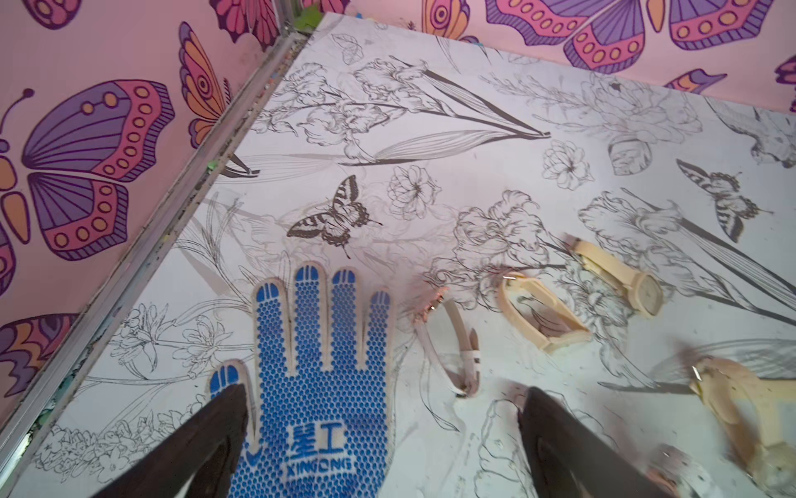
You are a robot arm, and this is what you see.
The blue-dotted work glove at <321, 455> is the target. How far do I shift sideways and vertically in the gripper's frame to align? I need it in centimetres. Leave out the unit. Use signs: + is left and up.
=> (4, -12)
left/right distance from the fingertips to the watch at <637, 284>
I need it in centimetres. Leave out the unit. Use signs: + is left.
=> -22
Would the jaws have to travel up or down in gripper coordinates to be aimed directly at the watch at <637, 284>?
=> down
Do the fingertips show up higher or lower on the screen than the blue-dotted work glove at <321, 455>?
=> higher
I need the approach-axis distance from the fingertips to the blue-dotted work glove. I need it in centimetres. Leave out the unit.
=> 5
